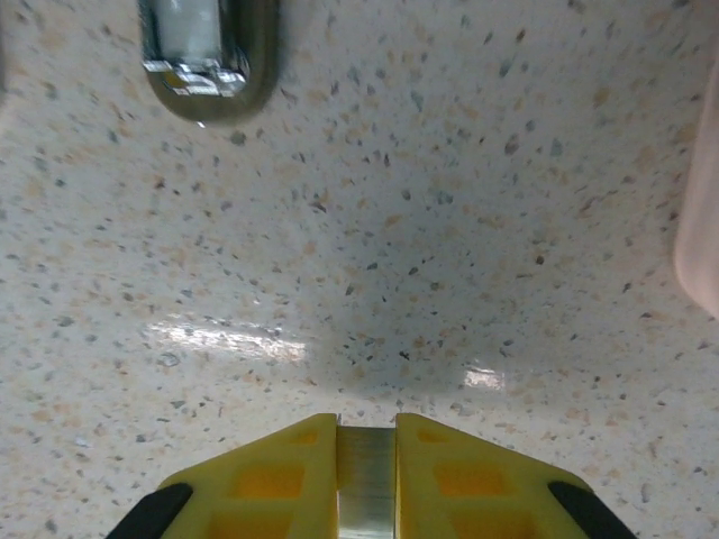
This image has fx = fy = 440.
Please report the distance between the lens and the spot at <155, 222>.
About 11.0 cm
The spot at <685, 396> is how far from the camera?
About 11.0 cm
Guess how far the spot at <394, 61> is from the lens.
About 9.5 cm
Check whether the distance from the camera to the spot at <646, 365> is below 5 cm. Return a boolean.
False
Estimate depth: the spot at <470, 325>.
About 11.0 cm
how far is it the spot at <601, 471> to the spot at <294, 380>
About 8.7 cm
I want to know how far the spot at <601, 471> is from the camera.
About 11.8 cm
